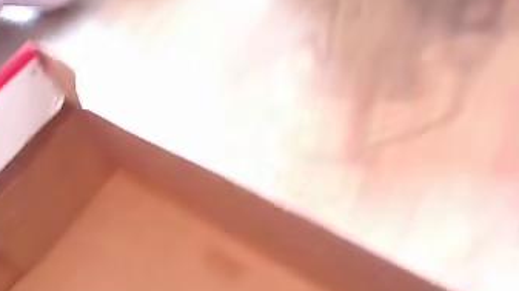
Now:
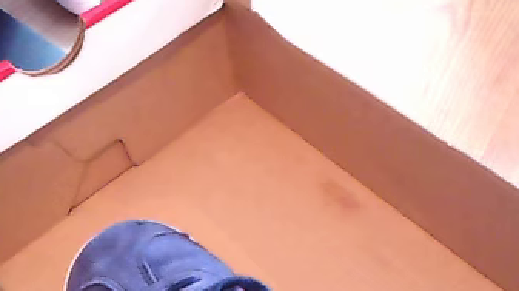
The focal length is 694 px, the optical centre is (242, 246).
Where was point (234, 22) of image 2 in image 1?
[81, 117]
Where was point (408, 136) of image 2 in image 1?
[253, 203]
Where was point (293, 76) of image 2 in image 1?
[146, 158]
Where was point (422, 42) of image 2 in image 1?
[289, 80]
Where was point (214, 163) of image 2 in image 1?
[102, 253]
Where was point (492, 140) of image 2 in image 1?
[366, 170]
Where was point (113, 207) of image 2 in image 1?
out of view
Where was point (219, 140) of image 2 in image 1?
[104, 227]
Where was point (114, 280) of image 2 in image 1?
out of view
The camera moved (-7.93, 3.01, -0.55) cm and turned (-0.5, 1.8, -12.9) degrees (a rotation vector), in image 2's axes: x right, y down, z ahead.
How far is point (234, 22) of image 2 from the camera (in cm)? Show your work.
In image 1: (81, 117)
Lens distortion: small
Without the rotation = (81, 117) rotated by (0.5, -1.8, 12.9) degrees = (92, 74)
Disparity in x = 92 - 234 = -142 px
Pixels from centre = 92 - 242 = -150 px
Depth = (focal length * move right - pixels from centre * move ahead) / disparity = (694 * (-7.93) - (-150) * (-0.55)) / (-142) = (-5503.42 - 82.5) / (-142) = -5585.92 / (-142) = 39.3 cm
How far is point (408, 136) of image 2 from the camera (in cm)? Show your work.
In image 1: (253, 203)
Lens distortion: small
Without the rotation = (253, 203) rotated by (0.5, -1.8, 12.9) degrees = (241, 198)
Disparity in x = 241 - 408 = -167 px
Pixels from centre = 241 - 242 = -1 px
Depth = (focal length * move right - pixels from centre * move ahead) / disparity = (694 * (-7.93) - (-1) * (-0.55)) / (-167) = (-5503.42 - 0.55) / (-167) = -5503.97 / (-167) = 33.0 cm
